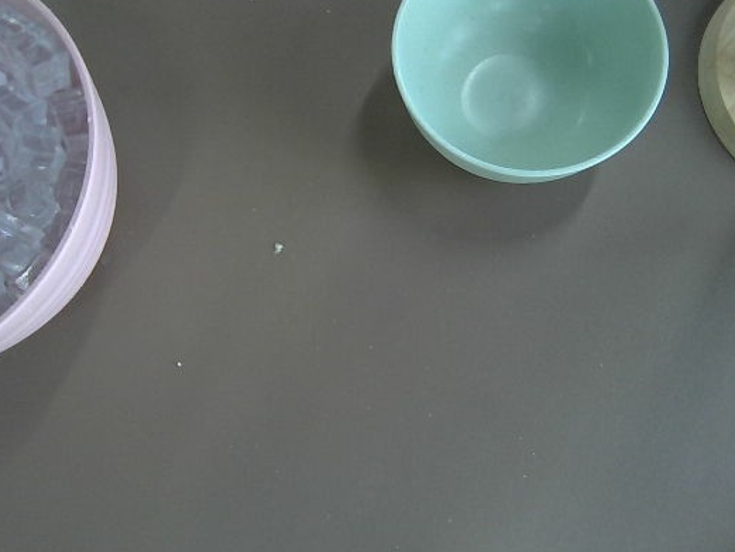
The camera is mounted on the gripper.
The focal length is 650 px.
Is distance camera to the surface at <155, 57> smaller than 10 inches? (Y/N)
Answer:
N
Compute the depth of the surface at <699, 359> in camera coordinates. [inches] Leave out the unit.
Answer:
14
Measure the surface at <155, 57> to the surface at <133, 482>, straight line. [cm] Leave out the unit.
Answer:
24
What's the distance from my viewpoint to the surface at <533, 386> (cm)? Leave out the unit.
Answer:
34
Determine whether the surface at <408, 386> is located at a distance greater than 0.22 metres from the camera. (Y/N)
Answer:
Y
